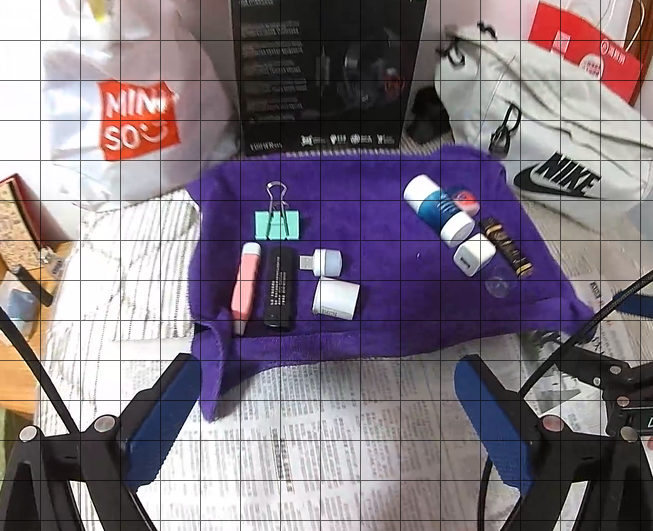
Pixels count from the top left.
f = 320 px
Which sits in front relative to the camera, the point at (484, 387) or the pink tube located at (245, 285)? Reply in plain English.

The point at (484, 387), I think.

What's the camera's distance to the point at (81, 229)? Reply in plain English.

Around 309 millimetres.

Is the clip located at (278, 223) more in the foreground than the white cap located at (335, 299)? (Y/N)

N

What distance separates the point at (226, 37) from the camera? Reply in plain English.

Looks like 270 millimetres.

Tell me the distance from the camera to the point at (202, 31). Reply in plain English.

I'd estimate 267 millimetres.

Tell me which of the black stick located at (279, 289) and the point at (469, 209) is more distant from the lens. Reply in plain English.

The point at (469, 209), by depth.

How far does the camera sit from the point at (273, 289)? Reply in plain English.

The depth is 251 millimetres.

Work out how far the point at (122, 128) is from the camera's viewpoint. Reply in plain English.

Its depth is about 233 millimetres.

